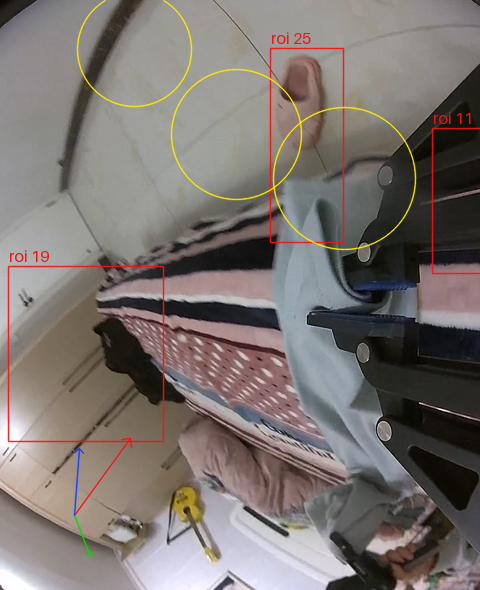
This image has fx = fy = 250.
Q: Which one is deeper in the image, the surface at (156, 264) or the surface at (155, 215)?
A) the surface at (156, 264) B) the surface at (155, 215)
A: B
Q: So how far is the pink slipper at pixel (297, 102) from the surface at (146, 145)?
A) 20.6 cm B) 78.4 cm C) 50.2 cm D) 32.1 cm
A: B
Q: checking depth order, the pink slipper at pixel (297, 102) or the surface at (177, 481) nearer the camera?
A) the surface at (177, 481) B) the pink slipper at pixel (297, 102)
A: B
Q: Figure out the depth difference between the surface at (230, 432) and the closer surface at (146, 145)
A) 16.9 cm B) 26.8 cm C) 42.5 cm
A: A
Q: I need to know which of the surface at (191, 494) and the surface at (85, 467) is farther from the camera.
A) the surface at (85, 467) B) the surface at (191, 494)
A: B
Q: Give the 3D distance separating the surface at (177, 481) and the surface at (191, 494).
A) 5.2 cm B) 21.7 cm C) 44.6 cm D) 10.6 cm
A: B
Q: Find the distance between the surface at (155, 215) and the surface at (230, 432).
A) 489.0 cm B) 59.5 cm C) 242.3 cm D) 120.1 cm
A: D
